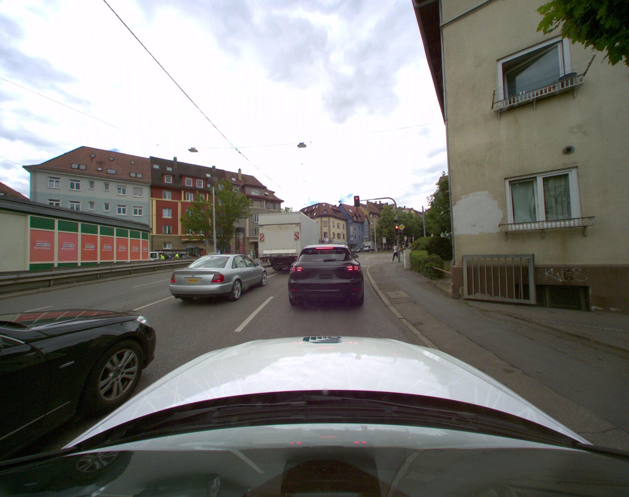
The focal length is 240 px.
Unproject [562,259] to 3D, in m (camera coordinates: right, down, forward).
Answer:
(5.36, 0.27, 5.19)

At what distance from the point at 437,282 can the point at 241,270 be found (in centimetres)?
631

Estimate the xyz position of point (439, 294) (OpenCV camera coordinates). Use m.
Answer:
(3.35, 1.30, 6.53)

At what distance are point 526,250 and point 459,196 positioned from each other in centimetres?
197

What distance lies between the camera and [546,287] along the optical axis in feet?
17.7

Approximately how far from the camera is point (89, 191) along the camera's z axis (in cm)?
3805

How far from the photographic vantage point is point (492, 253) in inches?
225

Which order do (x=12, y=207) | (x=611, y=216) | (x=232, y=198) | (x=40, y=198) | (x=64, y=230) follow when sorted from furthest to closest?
(x=40, y=198) → (x=232, y=198) → (x=64, y=230) → (x=12, y=207) → (x=611, y=216)

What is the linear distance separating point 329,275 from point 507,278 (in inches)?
168

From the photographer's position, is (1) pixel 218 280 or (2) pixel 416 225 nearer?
(1) pixel 218 280

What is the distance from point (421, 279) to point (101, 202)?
5047cm

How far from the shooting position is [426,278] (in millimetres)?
9095

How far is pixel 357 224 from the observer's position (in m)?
79.7

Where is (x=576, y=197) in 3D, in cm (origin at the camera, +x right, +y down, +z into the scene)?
(557, -106, 509)

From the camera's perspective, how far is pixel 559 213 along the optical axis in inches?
210

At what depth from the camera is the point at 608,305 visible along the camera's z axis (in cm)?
473

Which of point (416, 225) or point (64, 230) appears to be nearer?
point (64, 230)

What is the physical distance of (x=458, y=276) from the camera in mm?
6186

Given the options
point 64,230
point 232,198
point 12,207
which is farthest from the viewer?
point 232,198

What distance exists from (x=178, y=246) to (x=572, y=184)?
51559mm

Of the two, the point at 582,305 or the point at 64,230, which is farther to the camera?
the point at 64,230

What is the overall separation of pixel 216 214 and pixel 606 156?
33.3m

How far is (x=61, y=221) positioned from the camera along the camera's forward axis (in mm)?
12363
